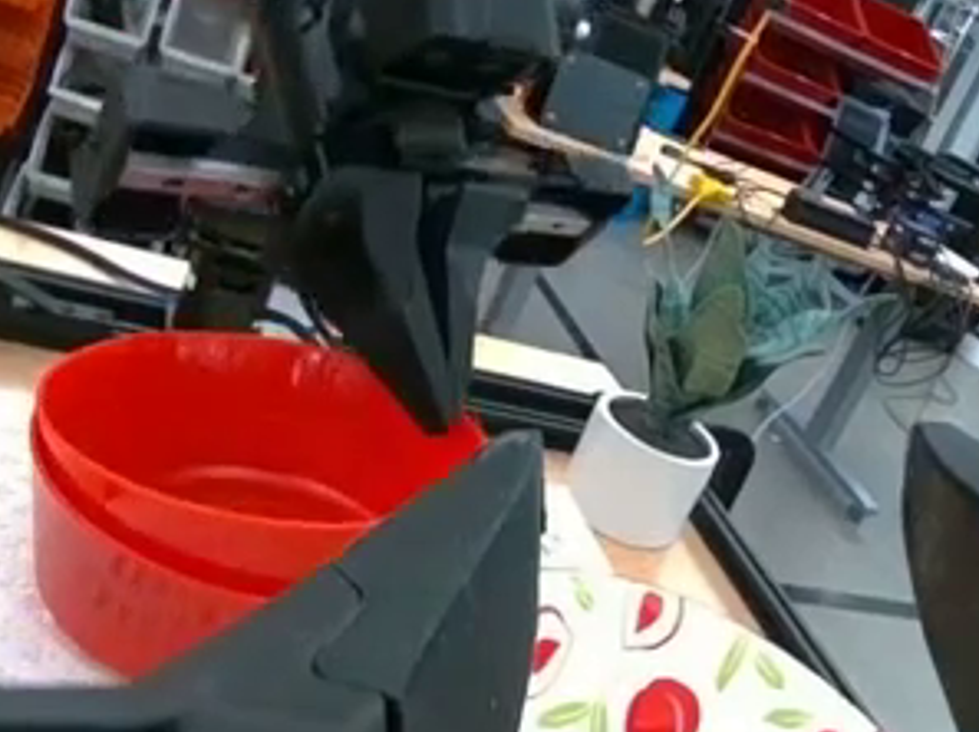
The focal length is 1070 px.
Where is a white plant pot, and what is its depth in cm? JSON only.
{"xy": [641, 483], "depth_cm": 73.0}
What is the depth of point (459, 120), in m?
0.35
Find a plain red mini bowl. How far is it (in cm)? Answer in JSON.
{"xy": [235, 443], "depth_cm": 33.1}
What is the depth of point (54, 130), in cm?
238.7
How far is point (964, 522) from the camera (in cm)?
8.9
